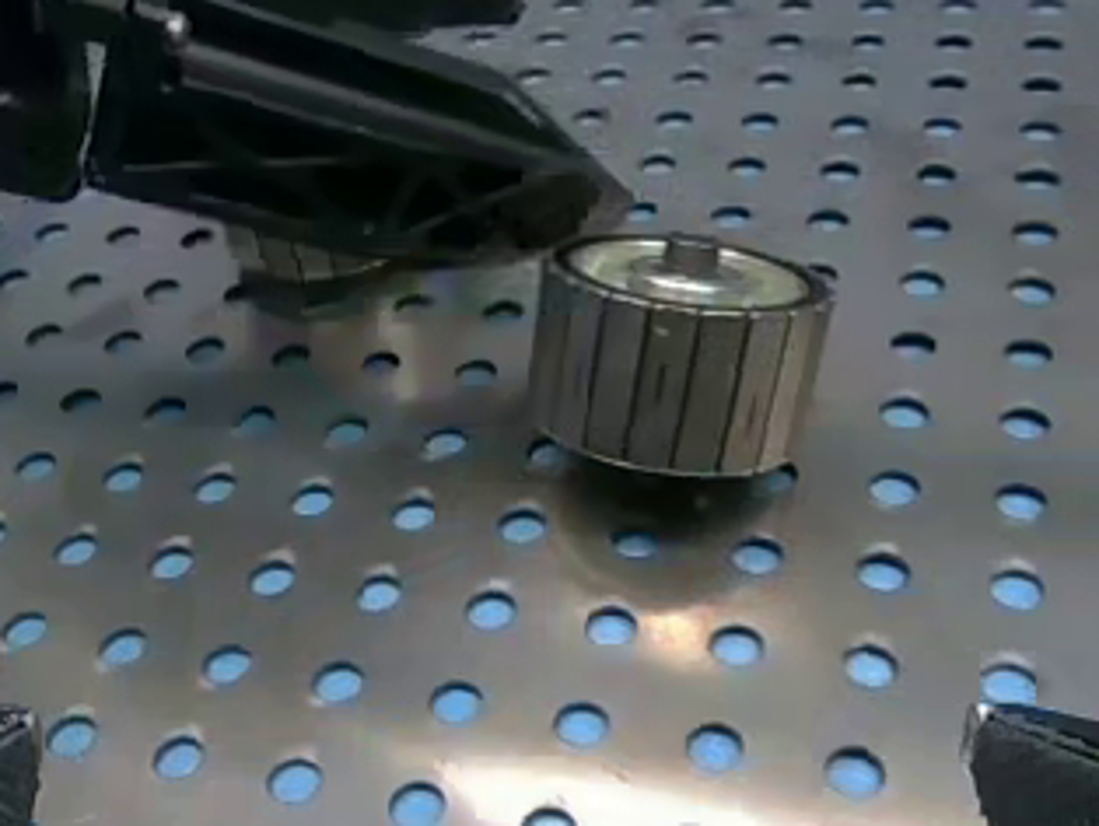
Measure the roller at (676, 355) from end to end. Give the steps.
Actual span: about 3.7 cm
Opposite edges: (535, 320), (810, 389)
Span in pixels = sqrt((810 - 535)^2 + (389 - 320)^2) = 284 px
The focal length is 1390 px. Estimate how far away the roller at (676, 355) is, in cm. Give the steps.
Distance from the camera = focal length * actual span / span in pixels = 1390 * 3.7 / 284 = 18.1 cm
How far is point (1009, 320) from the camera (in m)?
0.216
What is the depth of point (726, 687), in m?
0.177
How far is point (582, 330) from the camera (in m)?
0.180
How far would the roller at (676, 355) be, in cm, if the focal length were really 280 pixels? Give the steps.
Distance from the camera = focal length * actual span / span in pixels = 280 * 3.7 / 284 = 3.6 cm
